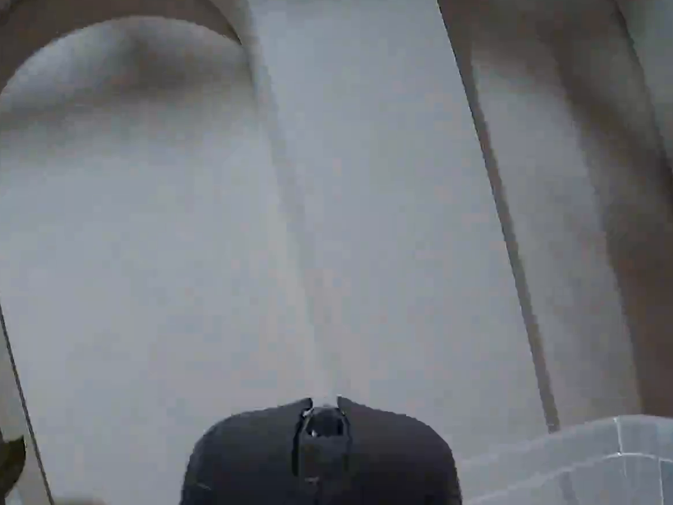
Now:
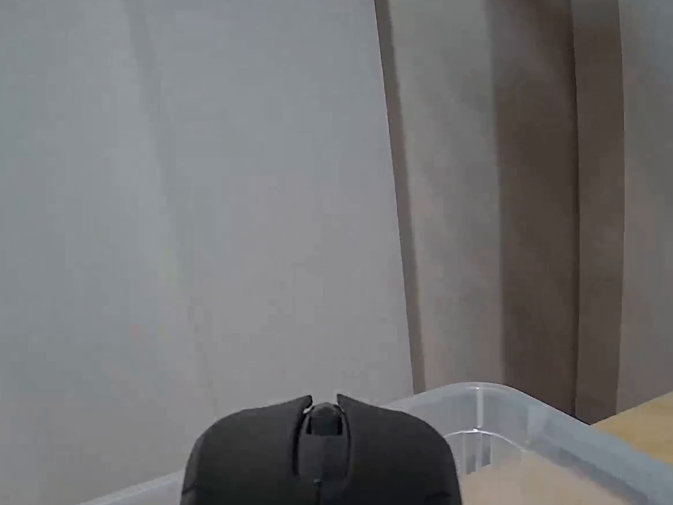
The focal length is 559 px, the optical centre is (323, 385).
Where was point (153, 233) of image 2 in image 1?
[311, 380]
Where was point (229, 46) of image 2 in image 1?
[369, 221]
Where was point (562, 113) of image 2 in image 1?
[672, 240]
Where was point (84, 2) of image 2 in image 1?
[249, 197]
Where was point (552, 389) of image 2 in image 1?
out of view
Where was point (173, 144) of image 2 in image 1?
[328, 303]
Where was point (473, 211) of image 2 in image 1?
[601, 338]
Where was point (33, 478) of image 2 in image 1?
out of view
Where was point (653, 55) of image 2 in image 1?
out of view
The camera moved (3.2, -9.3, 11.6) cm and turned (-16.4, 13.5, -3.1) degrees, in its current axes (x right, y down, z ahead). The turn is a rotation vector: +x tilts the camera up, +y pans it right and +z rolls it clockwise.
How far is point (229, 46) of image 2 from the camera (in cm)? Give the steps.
In image 1: (369, 221)
Lens distortion: too large to triangulate
Depth ≈ 109.4 cm
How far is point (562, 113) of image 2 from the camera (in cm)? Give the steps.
In image 1: (672, 240)
Lens distortion: too large to triangulate
Depth ≈ 170.0 cm
